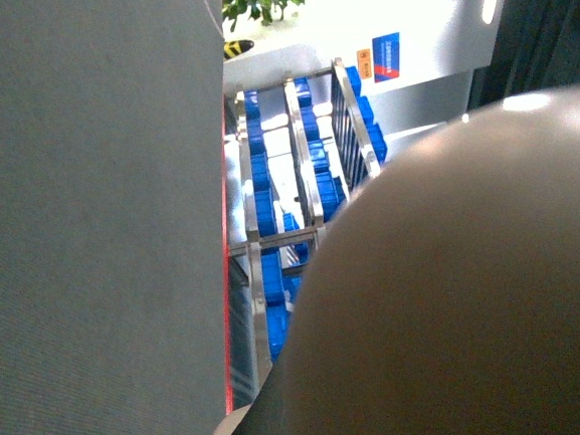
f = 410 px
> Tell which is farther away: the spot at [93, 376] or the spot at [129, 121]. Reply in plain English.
My answer is the spot at [129, 121].
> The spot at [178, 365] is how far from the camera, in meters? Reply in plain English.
I'd say 0.417 m.
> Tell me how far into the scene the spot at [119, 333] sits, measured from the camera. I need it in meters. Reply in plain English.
0.327 m from the camera.
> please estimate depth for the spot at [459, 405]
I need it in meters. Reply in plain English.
0.053 m from the camera.
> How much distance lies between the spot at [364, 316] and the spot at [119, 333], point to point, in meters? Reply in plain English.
Looks like 0.314 m.
